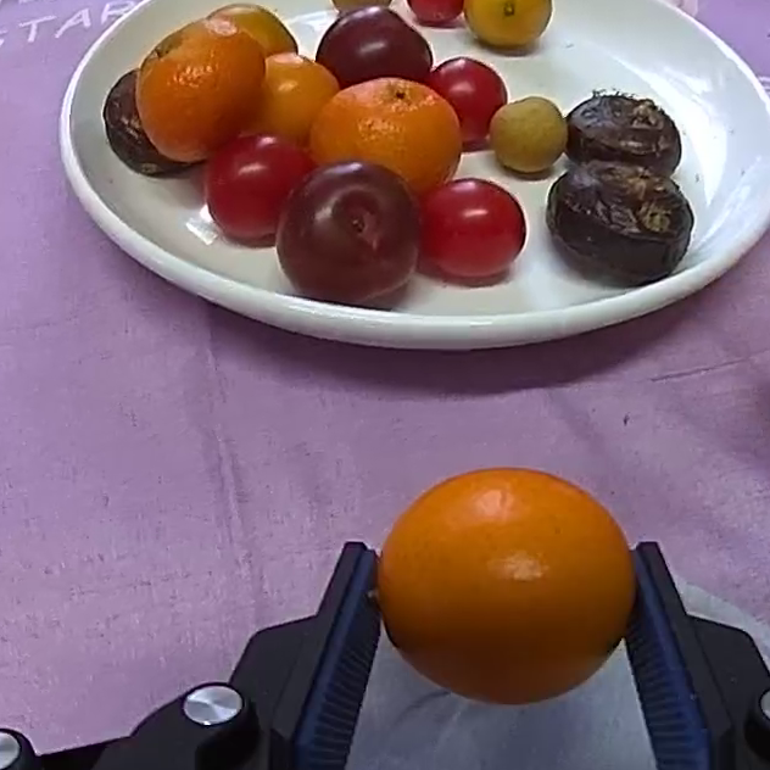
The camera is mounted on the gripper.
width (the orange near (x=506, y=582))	3.7 cm.
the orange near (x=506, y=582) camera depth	9.9 cm.
